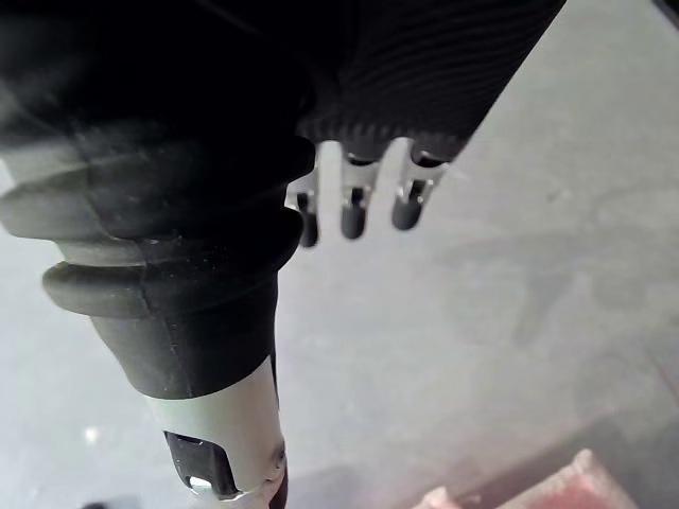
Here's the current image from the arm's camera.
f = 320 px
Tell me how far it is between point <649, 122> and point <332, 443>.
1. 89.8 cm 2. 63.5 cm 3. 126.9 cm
2.
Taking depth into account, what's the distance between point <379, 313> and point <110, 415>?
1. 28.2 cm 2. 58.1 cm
1.
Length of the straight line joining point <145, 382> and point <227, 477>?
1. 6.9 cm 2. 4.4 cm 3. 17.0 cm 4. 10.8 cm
2.
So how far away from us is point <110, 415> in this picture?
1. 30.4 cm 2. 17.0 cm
1.
